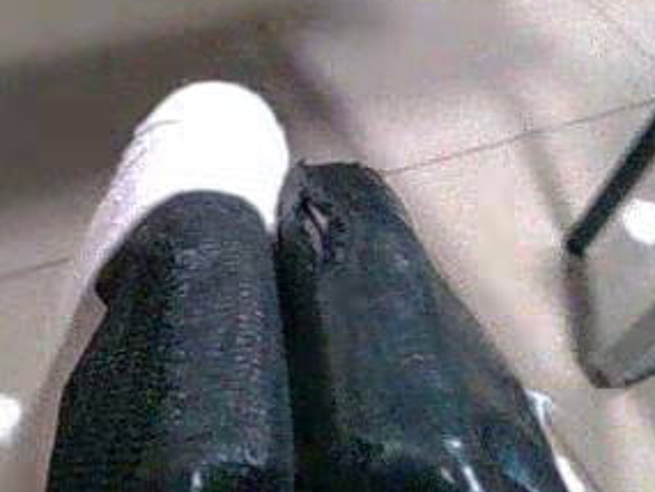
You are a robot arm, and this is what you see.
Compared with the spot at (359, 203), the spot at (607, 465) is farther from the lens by 34 inches.
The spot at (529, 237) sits 43 inches from the camera.
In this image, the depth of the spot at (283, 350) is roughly 3 inches.
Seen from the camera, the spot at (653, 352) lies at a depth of 39 inches.
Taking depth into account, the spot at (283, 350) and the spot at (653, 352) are 39 inches apart.
